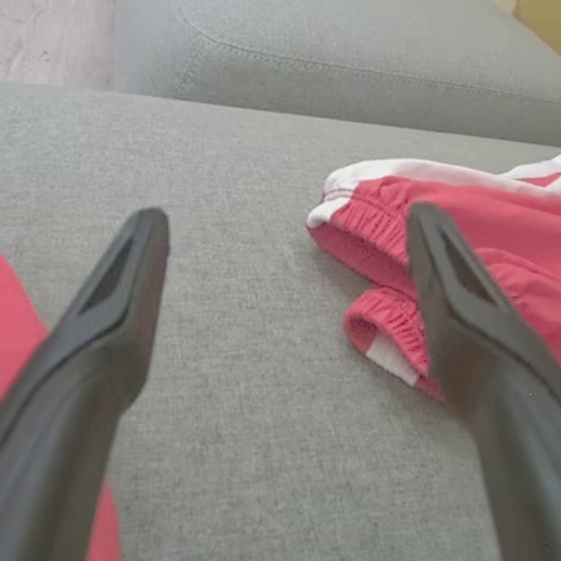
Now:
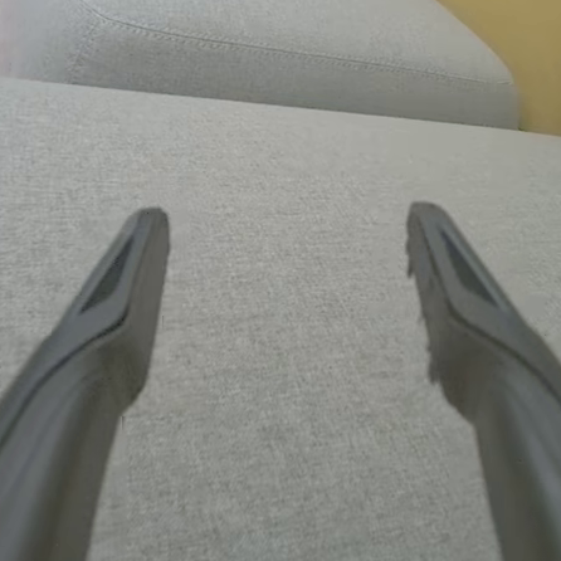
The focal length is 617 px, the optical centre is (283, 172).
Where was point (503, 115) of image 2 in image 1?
out of view
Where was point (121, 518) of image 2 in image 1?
[270, 466]
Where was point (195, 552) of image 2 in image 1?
[332, 499]
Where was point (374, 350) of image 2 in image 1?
hidden
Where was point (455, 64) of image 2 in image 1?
[540, 87]
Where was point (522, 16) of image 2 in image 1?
out of view
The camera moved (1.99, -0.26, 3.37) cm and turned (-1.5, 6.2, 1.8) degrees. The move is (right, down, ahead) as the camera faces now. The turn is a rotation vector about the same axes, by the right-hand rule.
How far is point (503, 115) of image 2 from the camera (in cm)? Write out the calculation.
Match in image 1: out of view, so can't triangulate
Depth ≈ 75.5 cm
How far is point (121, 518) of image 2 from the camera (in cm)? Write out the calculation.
Match in image 1: (270, 466)
Lens distortion: too large to triangulate
Depth ≈ 15.5 cm
